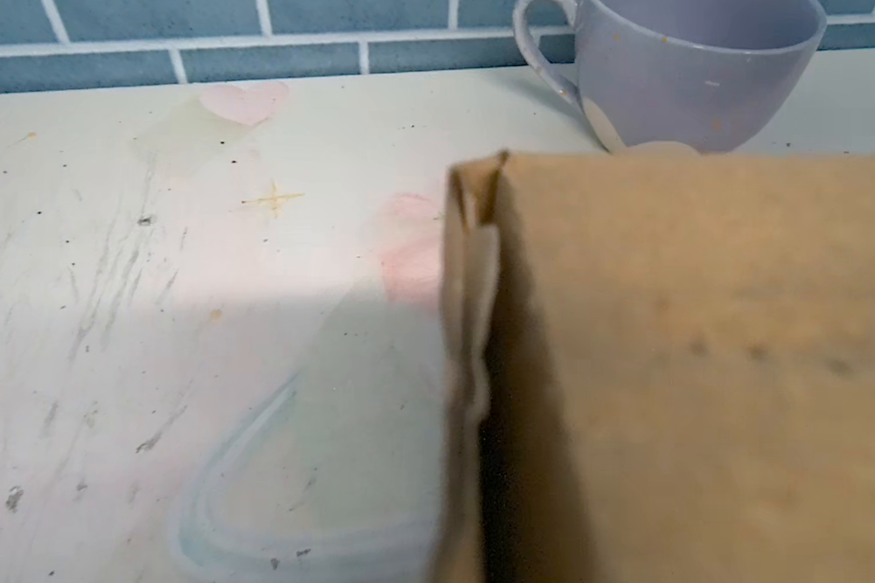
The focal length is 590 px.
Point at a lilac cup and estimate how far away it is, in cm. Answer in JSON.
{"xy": [685, 58], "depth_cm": 26.4}
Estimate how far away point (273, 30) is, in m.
0.398
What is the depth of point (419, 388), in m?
0.233
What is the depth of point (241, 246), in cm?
28.1
